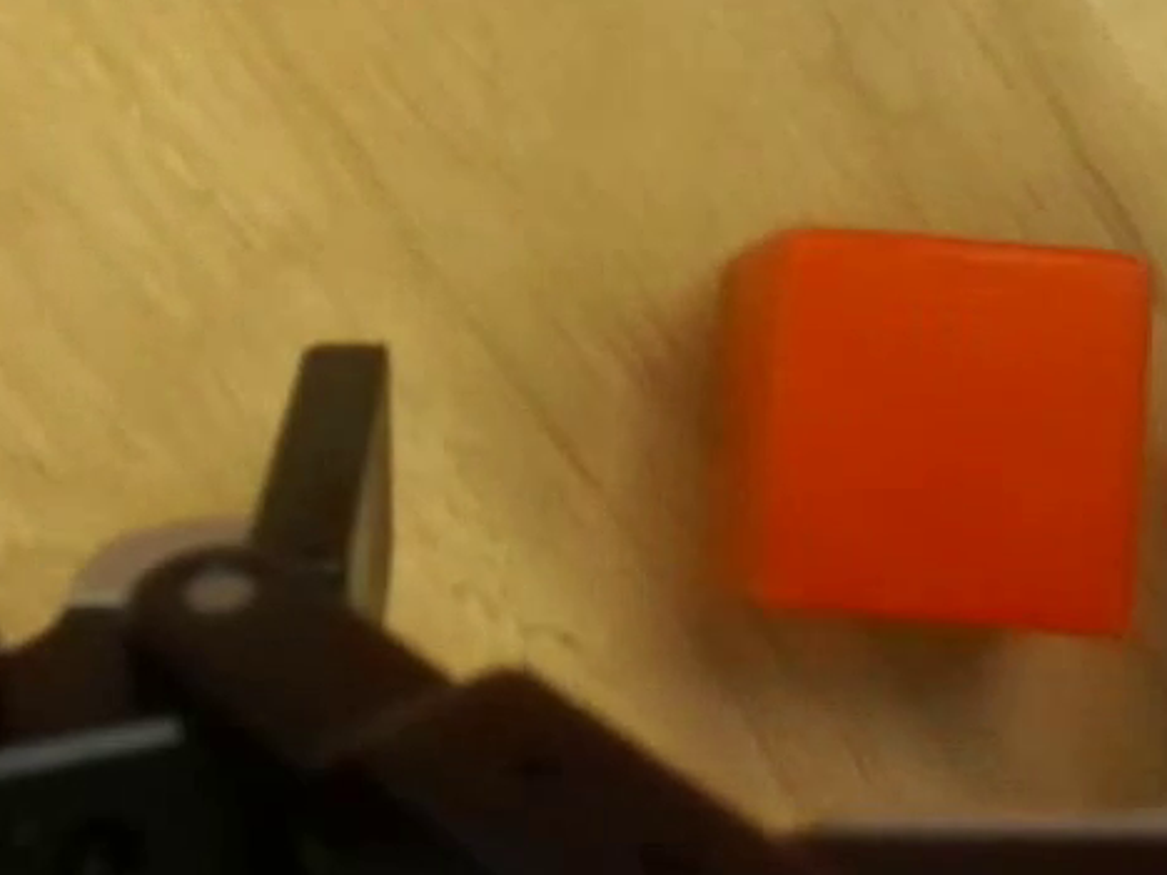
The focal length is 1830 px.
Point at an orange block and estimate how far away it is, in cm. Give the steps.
Position in the image: (928, 355)
Endpoints: (917, 619), (944, 241)
Span in pixels = sqrt((944 - 917)**2 + (619 - 241)**2) = 379 px
Real span ~ 3.1 cm
Distance = focal length * real span / span in pixels = 1830 * 3.1 / 379 = 15.0 cm
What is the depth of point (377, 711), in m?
0.098
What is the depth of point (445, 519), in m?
0.179
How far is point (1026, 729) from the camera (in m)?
0.179
